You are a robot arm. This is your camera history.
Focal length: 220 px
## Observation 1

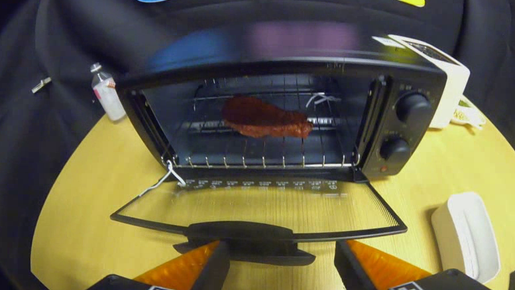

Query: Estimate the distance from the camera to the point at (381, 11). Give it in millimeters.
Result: 492 millimetres
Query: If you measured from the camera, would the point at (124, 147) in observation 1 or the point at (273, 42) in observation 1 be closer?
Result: The point at (273, 42) in observation 1
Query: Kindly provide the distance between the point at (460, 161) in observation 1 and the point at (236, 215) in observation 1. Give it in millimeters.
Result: 399 millimetres
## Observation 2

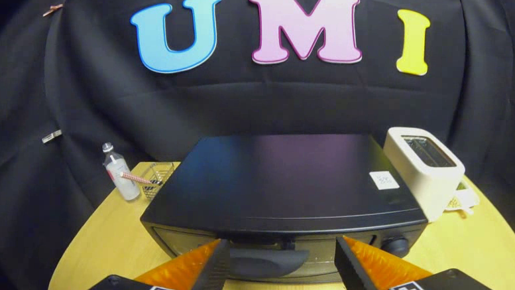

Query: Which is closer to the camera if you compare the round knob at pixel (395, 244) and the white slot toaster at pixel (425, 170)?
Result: The round knob
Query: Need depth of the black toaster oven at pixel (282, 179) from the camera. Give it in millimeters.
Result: 248 millimetres
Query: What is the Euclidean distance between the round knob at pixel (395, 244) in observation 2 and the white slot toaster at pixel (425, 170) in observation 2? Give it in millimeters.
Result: 189 millimetres
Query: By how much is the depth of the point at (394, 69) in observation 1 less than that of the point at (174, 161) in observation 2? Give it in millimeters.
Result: 625 millimetres
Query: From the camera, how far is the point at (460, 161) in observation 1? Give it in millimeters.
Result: 261 millimetres
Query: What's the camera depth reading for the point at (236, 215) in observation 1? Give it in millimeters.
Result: 259 millimetres
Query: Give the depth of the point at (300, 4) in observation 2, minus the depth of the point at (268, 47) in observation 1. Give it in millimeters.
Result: 336 millimetres
